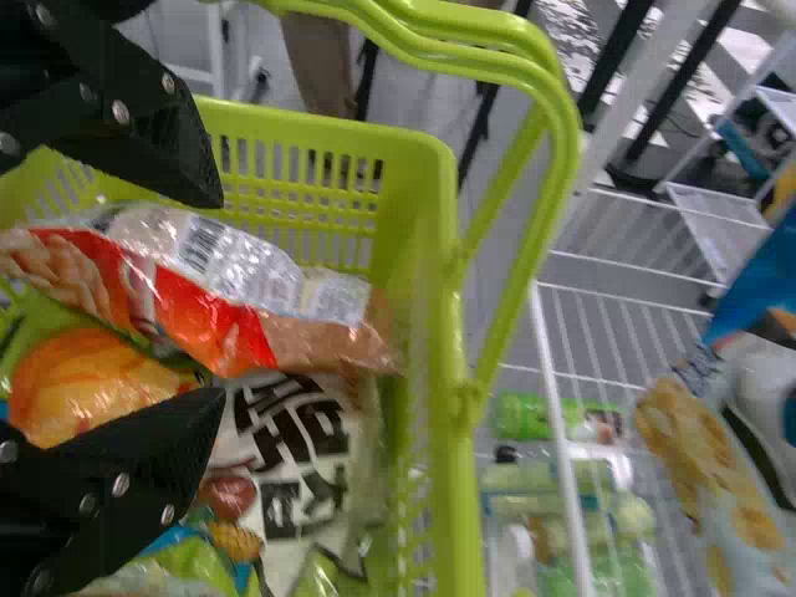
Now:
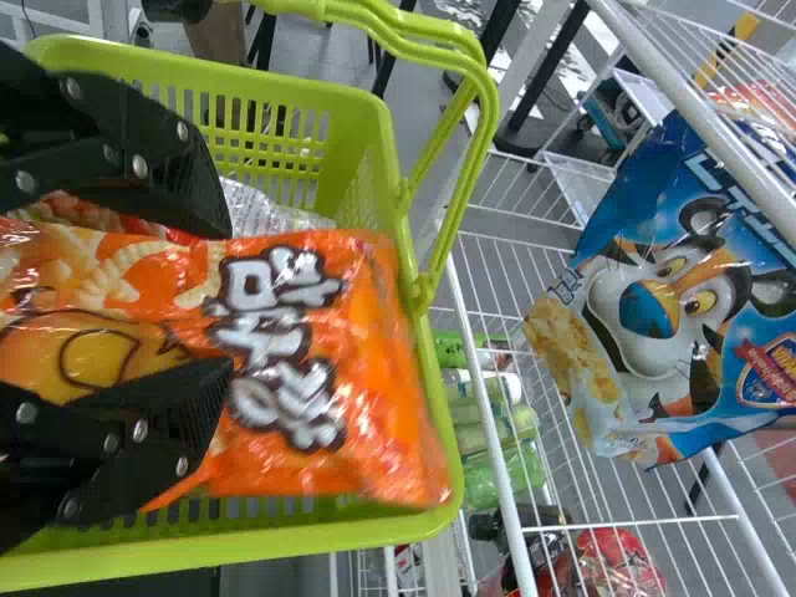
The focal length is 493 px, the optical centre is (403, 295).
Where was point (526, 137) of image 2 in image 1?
[646, 167]
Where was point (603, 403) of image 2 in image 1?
[754, 549]
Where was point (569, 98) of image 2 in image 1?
[698, 123]
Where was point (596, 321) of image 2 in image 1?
[743, 426]
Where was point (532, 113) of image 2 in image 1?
[654, 141]
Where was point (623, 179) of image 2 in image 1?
[785, 229]
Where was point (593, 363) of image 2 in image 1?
[737, 487]
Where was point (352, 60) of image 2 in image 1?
[459, 93]
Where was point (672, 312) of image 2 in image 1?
out of view
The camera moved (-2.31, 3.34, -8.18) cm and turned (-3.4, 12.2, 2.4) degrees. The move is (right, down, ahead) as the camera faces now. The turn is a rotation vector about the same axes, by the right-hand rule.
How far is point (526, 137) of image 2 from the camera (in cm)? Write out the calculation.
Match in image 1: (646, 167)
Lens distortion: small
Without the rotation = (646, 167) rotated by (3.4, -12.2, -2.4) degrees = (524, 139)
Shift in x = 524 - 526 = -2 px, too small to triangulate
Depth by eye: about 228.0 cm
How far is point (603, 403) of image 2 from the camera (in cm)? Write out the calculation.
Match in image 1: (754, 549)
Lens distortion: small
Without the rotation = (754, 549) rotated by (3.4, -12.2, -2.4) degrees = (616, 476)
Shift in y = 476 - 403 = 73 px
Pixels from centre = 476 - 295 = 181 px
Depth = (focal length * move down - pixels from centre * move ahead) / shift = (493 * 3.34 - 181 * (-8.18)) / 73 = (1646.62 - (-1480.58)) / 73 = 3127.2 / 73 = 42.8 cm
